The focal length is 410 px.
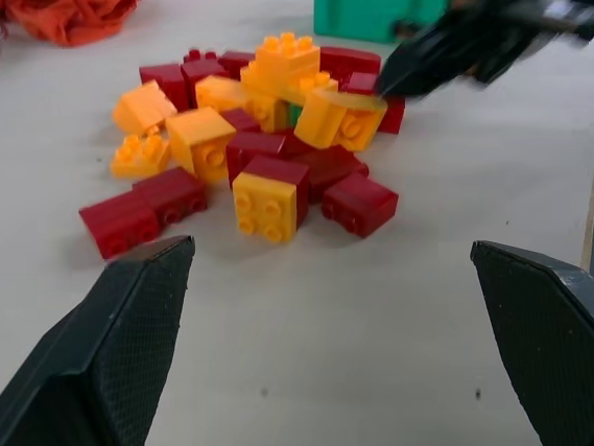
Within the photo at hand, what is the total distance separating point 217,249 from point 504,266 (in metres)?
0.159

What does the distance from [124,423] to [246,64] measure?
0.279m

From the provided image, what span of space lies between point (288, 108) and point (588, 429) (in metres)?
0.244

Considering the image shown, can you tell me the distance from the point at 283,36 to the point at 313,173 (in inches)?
3.90

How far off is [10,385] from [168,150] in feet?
0.726

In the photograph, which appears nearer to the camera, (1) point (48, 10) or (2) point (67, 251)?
(2) point (67, 251)

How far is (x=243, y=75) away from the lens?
0.277 meters

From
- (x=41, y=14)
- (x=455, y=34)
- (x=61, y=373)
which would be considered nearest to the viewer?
(x=61, y=373)

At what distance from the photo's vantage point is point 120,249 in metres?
0.205

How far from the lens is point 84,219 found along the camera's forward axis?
20.8cm

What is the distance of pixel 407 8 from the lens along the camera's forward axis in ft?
1.347

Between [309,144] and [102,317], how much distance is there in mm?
207

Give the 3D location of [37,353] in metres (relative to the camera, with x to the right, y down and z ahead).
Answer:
(-0.038, 0.019, 0.060)

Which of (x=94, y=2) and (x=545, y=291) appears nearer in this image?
(x=545, y=291)

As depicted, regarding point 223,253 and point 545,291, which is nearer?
point 545,291

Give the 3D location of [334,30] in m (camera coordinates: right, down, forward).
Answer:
(0.042, -0.212, 0.453)

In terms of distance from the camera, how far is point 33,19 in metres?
0.422

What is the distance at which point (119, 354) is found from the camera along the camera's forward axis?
6.3 cm

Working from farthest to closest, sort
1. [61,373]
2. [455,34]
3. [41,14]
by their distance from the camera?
[41,14] > [455,34] > [61,373]

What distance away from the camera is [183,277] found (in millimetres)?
94

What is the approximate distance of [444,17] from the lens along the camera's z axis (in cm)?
21.7

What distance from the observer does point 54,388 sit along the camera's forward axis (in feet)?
0.181

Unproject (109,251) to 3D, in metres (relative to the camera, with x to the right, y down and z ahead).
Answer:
(-0.092, 0.014, 0.203)
